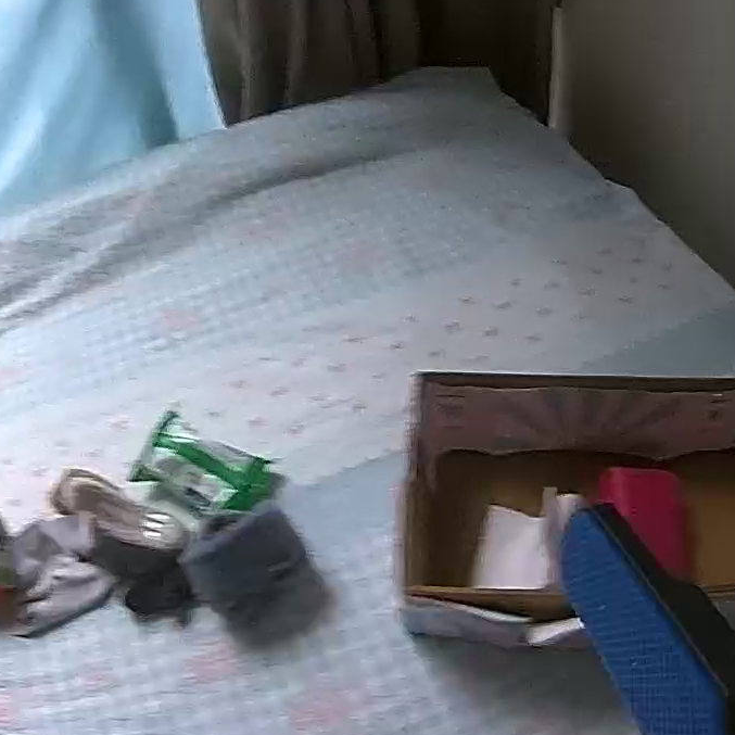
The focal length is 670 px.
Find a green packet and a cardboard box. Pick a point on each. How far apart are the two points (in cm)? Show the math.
Green packet: at (216, 477), depth ≈ 54.5 cm
Cardboard box: at (488, 438), depth ≈ 50.7 cm
Gap in the image plane ≈ 22.1 cm
Depth gap = 54.5 - 50.7 = 3.8 cm
Total distance = √(gap in the image plane² + depth gap²) = √(22.1² + 3.8²) = 22.4 cm
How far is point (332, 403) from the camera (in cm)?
60.1
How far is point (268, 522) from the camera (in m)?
0.463
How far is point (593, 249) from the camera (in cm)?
66.9
